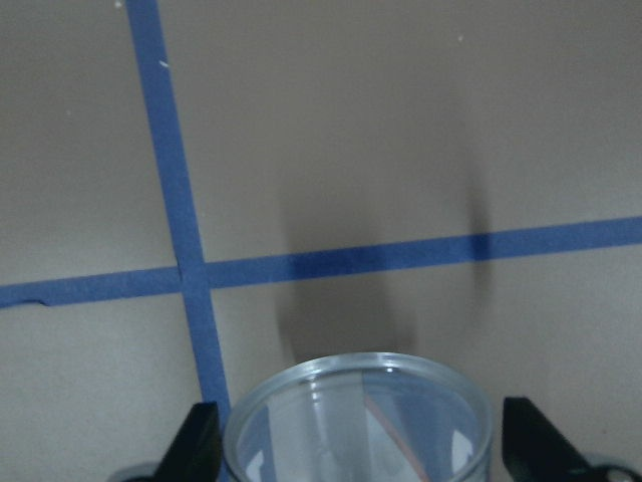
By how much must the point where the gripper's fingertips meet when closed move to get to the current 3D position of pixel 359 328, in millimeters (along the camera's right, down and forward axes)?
(1, -26, 10)

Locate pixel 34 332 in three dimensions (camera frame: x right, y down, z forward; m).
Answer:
(-0.107, 0.033, 0.172)

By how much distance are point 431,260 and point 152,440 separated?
0.418 ft

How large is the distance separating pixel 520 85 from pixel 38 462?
22.7cm

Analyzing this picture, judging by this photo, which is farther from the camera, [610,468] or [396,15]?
[610,468]

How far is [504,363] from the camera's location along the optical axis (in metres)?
0.173

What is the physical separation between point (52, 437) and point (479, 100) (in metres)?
0.201

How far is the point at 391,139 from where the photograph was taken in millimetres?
156

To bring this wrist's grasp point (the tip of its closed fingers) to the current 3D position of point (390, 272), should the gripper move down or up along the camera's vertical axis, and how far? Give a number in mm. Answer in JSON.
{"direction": "up", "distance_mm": 47}

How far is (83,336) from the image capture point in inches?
6.78

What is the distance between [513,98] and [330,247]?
78 mm

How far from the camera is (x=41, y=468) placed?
0.184 metres

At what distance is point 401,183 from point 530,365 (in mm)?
84

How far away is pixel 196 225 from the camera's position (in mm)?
163

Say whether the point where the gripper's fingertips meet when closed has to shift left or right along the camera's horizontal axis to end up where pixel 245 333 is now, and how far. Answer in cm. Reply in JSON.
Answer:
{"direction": "left", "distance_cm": 4.1}

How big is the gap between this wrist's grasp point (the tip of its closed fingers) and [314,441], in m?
0.018

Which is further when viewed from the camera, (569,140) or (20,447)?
(20,447)

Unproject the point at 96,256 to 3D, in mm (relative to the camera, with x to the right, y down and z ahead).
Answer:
(-80, 5, 166)

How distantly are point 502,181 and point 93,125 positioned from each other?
0.456ft

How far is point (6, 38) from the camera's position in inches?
5.93

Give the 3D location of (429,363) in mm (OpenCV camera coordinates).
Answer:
(40, 44, 172)

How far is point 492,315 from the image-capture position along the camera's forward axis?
0.169 metres

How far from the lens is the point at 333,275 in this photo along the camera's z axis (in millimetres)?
167

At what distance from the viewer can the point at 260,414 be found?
0.539 ft
